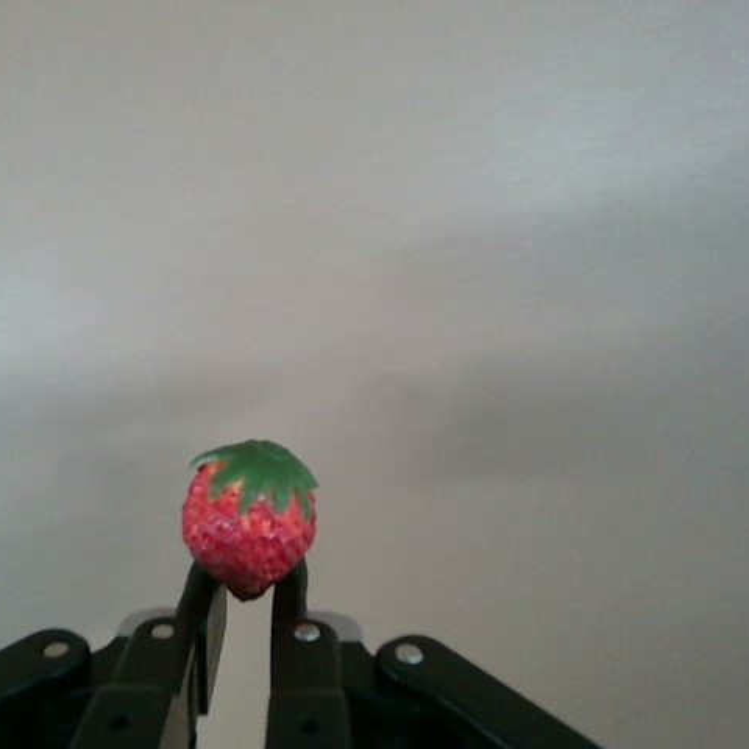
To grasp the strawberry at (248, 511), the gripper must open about 4 cm.
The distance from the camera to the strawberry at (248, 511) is 13 cm.
